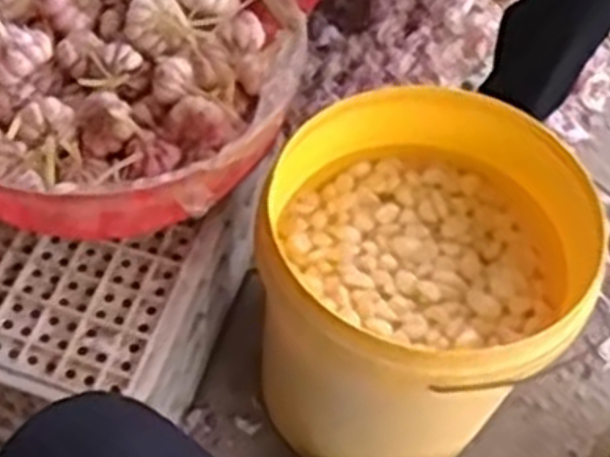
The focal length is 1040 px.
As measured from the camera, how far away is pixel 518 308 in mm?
1123

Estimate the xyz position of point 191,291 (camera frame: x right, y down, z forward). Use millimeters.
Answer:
(-122, 67, 1103)

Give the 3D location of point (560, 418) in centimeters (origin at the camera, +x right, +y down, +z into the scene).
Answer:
(35.3, 26.5, 148.9)

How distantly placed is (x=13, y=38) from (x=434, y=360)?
58.6 cm

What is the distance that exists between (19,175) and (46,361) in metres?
0.207

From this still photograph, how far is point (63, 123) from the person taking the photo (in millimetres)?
1130

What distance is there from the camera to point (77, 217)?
3.164ft

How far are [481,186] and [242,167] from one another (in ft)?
1.036

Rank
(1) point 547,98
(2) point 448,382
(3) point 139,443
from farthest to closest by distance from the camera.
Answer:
(1) point 547,98
(2) point 448,382
(3) point 139,443

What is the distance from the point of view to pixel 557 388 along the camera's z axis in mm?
1521

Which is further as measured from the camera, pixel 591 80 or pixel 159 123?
pixel 591 80

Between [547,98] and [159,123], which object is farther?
[547,98]

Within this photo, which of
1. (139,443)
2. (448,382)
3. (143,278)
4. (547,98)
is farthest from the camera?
(547,98)

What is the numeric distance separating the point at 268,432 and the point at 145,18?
54.6 cm

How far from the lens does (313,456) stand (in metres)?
1.269

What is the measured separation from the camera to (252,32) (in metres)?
1.223

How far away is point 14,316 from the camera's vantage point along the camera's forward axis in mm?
1062

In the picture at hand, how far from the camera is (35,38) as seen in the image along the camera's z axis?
115.4cm

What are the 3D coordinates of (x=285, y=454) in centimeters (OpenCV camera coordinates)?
(-2.5, 28.7, 131.8)

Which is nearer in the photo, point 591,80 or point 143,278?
point 143,278

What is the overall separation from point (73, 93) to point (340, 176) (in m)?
0.322

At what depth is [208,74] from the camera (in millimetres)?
1155

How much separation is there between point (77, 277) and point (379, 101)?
14.71 inches
